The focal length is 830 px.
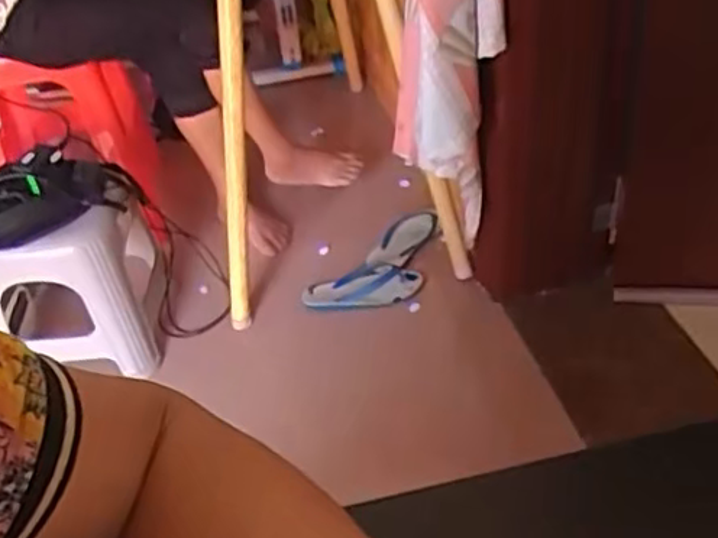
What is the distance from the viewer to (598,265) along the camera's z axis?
1.69 m

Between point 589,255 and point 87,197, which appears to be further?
point 589,255

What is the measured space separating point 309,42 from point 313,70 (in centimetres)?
14.3

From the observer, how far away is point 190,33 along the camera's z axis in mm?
1558

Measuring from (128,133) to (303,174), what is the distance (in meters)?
0.38

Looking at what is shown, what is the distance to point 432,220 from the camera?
6.004ft

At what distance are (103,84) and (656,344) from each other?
1.18 m

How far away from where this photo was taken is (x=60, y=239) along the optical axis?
1.41m

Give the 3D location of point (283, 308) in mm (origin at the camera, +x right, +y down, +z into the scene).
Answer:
(-159, 84, 1749)

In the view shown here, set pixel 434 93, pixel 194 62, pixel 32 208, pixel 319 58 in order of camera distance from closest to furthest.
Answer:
pixel 434 93 < pixel 32 208 < pixel 194 62 < pixel 319 58

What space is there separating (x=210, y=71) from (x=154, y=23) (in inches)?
5.39

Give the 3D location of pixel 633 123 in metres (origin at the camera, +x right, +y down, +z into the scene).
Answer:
(0.508, -0.269, 1.548)

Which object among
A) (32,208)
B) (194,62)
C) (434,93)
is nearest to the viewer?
(434,93)

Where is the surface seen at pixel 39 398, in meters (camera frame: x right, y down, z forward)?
(-0.116, 0.047, 0.303)

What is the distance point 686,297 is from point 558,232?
0.30 meters

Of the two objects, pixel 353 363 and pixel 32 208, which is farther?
pixel 353 363

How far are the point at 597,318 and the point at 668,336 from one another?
0.14m

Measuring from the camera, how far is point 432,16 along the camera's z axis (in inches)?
46.50

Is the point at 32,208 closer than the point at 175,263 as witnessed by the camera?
Yes

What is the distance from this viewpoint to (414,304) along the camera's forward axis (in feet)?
5.45

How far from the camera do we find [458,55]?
122.2 centimetres

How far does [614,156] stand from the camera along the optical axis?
1618mm

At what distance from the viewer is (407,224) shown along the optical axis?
182.0cm
